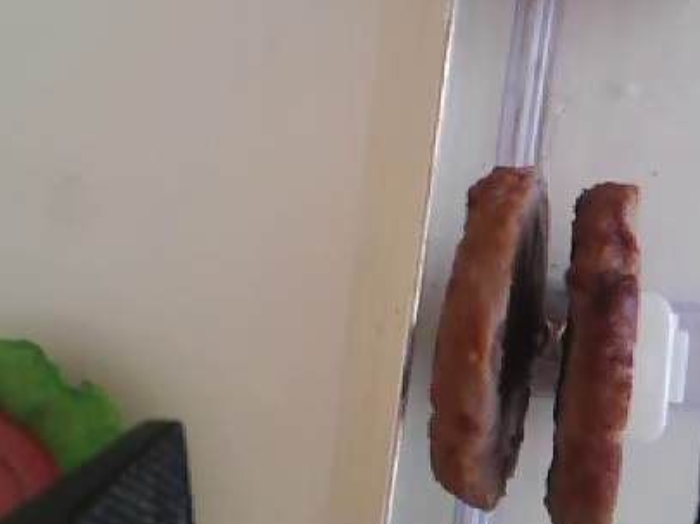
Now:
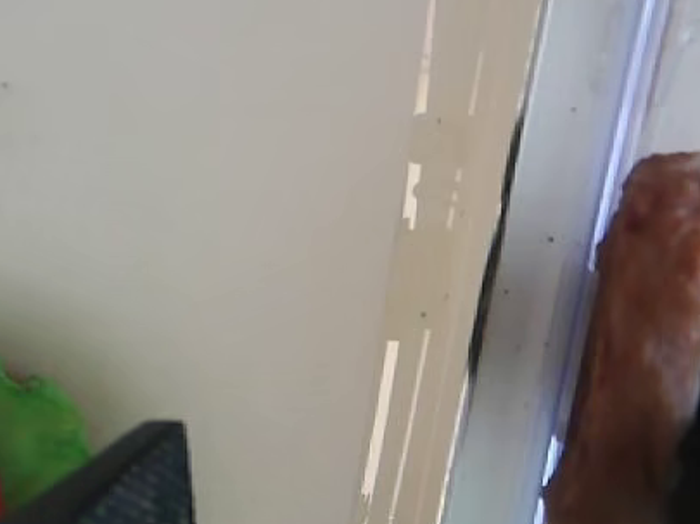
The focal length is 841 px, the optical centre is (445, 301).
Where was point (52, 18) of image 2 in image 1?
[107, 127]
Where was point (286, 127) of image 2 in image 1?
[272, 192]
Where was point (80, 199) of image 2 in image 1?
[123, 255]
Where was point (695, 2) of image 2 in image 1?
[563, 83]
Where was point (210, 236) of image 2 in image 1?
[217, 276]
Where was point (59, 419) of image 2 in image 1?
[103, 413]
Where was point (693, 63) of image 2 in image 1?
[566, 126]
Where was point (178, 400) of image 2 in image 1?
[194, 406]
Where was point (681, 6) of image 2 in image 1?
[553, 87]
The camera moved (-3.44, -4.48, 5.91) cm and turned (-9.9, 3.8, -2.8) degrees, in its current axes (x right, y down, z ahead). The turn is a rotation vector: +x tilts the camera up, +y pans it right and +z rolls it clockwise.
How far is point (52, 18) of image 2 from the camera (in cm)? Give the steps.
Match in image 1: (107, 127)
Lens distortion: small
Without the rotation = (107, 127) rotated by (9.9, -3.8, 2.8) degrees = (33, -59)
Parallax in y = -59 - 18 = -77 px
Pixels from centre = -59 - 301 = -360 px
Depth = (focal length * move down - pixels from centre * move ahead) / parallax = (841 * (-4.48) - (-360) * 5.91) / (-77) = (-3767.68 - (-2127.6)) / (-77) = -1640.08 / (-77) = 21.3 cm
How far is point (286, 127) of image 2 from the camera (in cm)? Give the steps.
Match in image 1: (272, 192)
Lens distortion: small
Without the rotation = (272, 192) rotated by (9.9, -3.8, 2.8) degrees = (214, 26)
Parallax in y = 26 - 127 = -101 px
Pixels from centre = 26 - 301 = -275 px
Depth = (focal length * move down - pixels from centre * move ahead) / parallax = (841 * (-4.48) - (-275) * 5.91) / (-101) = (-3767.68 - (-1625.25)) / (-101) = -2142.43 / (-101) = 21.2 cm
